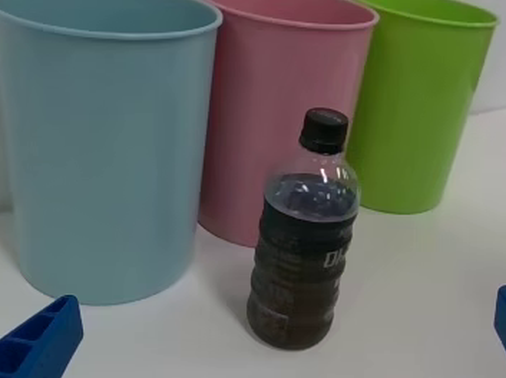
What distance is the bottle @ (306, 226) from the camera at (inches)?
That's 14.9 in.
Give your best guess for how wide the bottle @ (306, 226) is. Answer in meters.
Just about 0.064 m.
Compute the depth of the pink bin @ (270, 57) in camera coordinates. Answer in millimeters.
It's about 458 mm away.
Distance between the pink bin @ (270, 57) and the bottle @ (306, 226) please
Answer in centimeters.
15.2 cm
